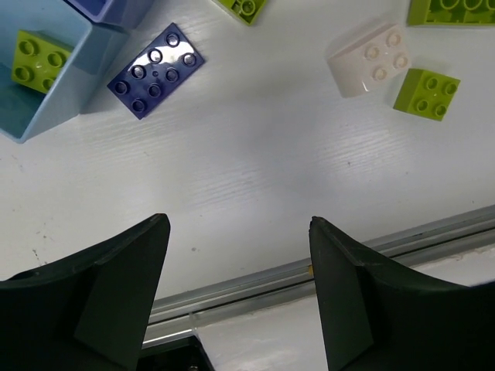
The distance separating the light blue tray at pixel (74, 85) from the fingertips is 4.7 inches.
